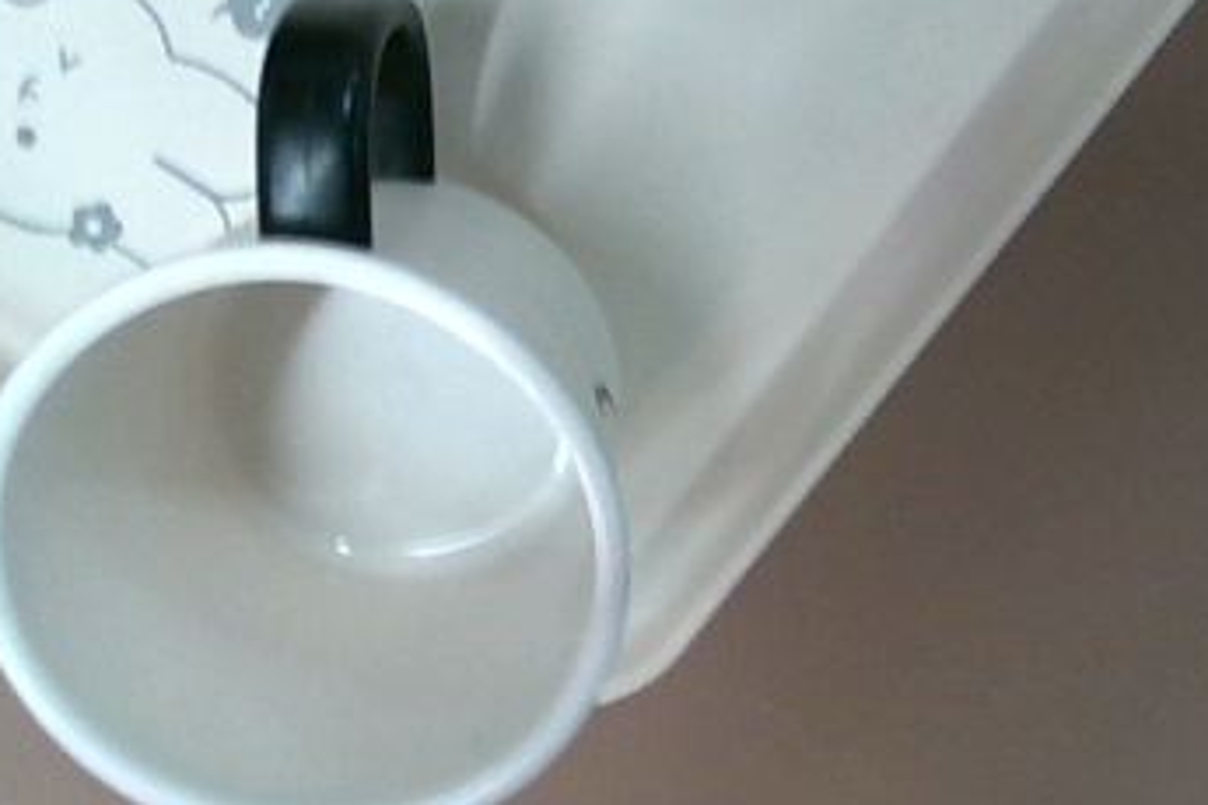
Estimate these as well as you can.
Q1. Grasp planning: width of the cup?
A1. roughly 9 cm

